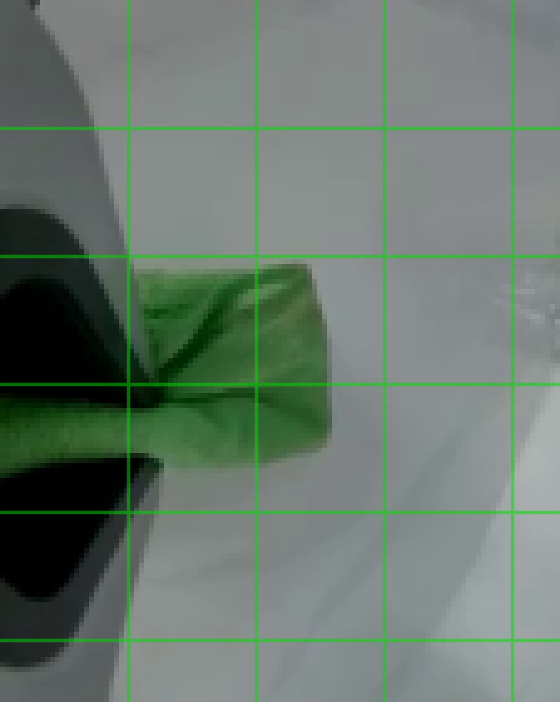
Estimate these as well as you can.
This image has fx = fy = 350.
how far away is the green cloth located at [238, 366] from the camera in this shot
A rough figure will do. ~12cm
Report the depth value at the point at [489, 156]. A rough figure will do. ~22cm
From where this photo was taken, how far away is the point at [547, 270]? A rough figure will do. ~32cm
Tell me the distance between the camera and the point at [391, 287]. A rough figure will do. ~18cm
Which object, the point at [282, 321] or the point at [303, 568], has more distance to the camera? the point at [303, 568]
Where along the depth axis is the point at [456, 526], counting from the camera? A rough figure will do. ~32cm
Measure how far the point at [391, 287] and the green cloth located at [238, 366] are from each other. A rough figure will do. ~11cm
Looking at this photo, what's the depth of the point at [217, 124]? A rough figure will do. ~12cm
